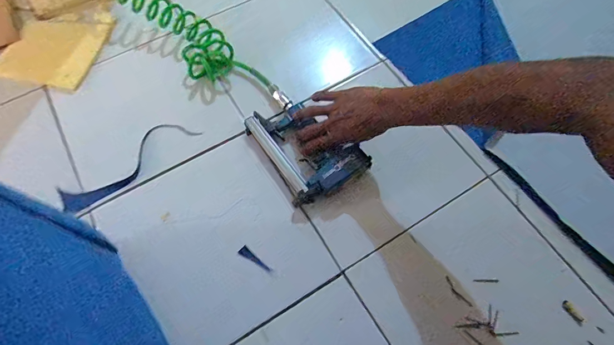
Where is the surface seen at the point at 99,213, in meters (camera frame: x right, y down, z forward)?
(-0.327, 0.065, 0.544)

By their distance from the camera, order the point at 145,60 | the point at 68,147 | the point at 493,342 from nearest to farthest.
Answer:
the point at 493,342 → the point at 68,147 → the point at 145,60

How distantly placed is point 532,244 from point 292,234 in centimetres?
37.5

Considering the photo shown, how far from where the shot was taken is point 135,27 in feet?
2.39

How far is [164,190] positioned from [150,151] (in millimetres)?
86

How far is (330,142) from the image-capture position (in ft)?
1.89

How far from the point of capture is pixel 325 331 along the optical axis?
0.50 m

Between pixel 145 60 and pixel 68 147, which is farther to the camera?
pixel 145 60

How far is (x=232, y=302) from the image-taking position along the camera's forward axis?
51.1cm

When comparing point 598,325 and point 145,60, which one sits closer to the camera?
point 598,325

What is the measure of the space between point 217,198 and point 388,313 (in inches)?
12.46

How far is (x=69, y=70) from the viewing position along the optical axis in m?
0.67

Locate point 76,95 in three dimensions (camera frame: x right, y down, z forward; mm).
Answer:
(-435, -144, 653)

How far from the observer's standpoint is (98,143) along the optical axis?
0.62 m

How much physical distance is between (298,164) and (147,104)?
32.3cm

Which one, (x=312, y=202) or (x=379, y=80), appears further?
(x=379, y=80)

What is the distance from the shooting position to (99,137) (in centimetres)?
63.0

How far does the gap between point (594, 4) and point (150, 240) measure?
0.61m

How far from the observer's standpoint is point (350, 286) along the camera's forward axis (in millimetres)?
518

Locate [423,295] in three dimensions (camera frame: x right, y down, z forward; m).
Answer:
(0.172, 0.181, 0.510)

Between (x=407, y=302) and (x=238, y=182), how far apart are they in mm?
321

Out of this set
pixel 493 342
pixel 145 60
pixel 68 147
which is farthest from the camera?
pixel 145 60

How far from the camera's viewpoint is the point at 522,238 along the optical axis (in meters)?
0.54
